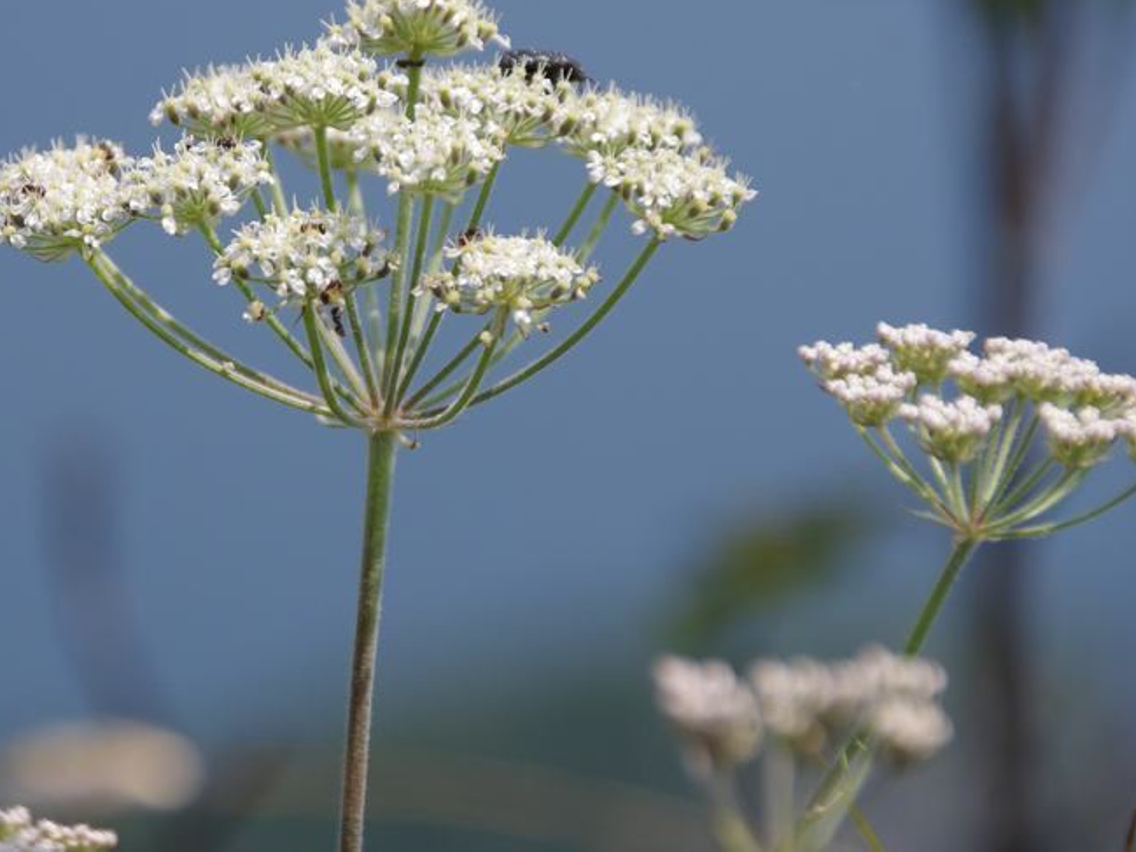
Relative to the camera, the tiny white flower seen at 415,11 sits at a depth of 0.282 meters.
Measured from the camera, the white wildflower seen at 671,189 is 0.270 meters away.
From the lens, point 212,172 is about 0.268 meters away.
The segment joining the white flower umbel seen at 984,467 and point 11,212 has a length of 0.108 meters.
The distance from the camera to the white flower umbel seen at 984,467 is 0.263 meters.
